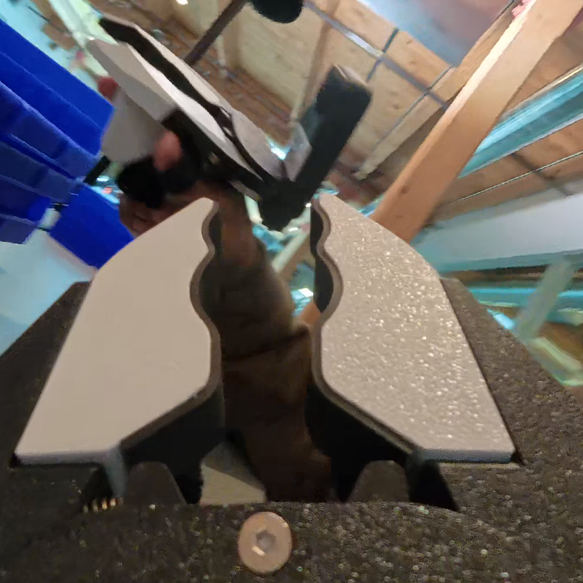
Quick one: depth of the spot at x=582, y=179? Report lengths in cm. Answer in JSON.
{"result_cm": 355.4}
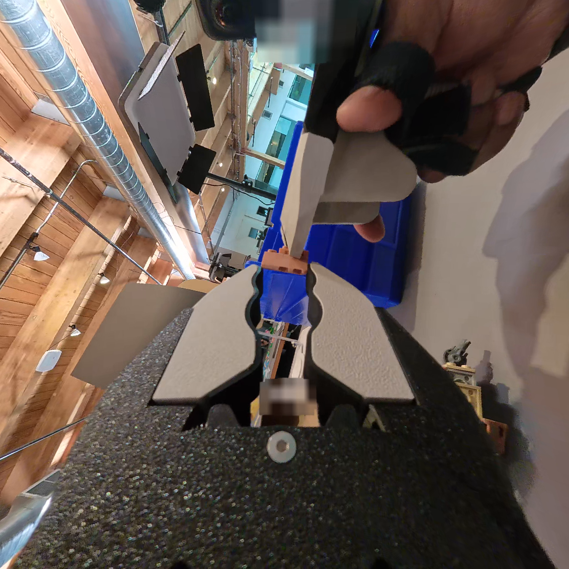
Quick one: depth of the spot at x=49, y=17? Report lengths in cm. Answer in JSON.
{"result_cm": 162.1}
